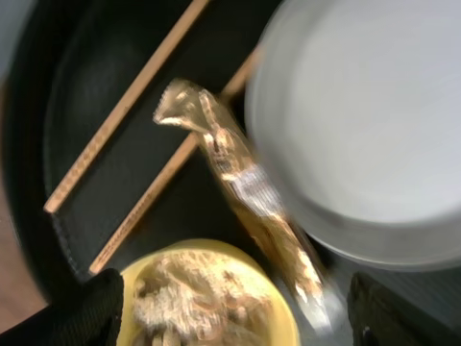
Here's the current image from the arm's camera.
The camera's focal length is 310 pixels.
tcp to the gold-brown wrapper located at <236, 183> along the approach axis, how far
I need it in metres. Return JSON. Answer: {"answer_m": 0.089}
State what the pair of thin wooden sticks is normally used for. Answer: Picking up food
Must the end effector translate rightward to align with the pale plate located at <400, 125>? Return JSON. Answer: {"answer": true}
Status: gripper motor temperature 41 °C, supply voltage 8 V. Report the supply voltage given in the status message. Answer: 8 V
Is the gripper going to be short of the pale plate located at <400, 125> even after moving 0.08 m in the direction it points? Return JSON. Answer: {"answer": true}
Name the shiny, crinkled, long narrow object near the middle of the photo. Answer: A gold-brown wrapper
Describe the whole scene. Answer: A dark tray or container holds a pale round plate, a shiny gold-brown wrapper and two thin wooden sticks. A yellow-rimmed round container with pale and brown contents sits at the bottom. Dark gripper fingers show at the lower corners, and the view is rather blurry.
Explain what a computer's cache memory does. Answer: It keeps frequently used data close to the processor so it can be reached quickly.
